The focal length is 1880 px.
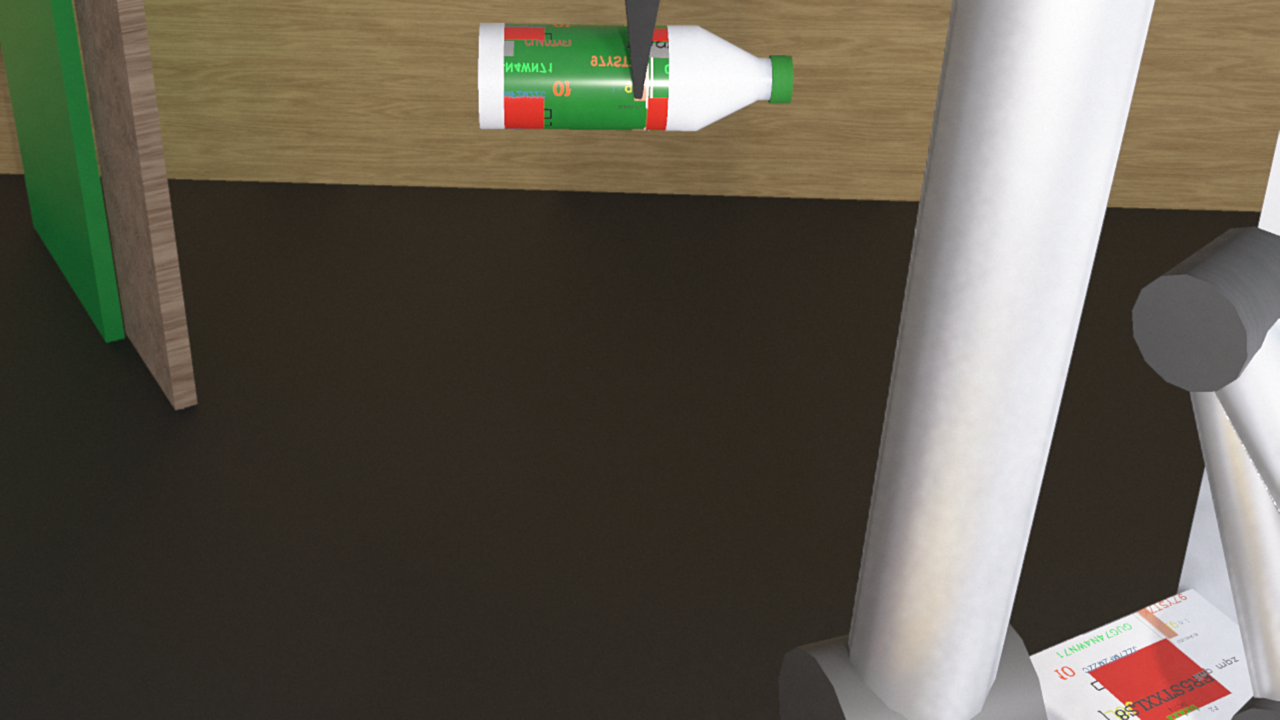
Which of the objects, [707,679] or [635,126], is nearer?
[635,126]

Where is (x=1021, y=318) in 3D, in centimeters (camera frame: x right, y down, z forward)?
(15.2, -1.7, 75.2)

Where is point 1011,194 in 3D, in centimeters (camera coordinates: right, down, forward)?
(14.2, -6.3, 71.8)

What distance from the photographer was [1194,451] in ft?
10.144

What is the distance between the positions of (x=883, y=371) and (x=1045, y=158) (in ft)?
8.494

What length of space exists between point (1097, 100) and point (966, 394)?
14.2 cm

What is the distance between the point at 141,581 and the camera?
2771 mm

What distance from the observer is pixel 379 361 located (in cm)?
327.9

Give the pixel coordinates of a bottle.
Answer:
(601, 78)

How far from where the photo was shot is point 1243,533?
3.017 feet

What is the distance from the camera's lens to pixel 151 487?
2.963m

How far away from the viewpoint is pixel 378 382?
10.577ft

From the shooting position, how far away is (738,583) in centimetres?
278.9

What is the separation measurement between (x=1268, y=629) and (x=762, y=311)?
2520 millimetres

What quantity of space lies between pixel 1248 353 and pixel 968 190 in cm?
21.8

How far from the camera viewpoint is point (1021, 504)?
0.824 metres

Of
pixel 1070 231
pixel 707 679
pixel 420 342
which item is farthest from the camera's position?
pixel 420 342
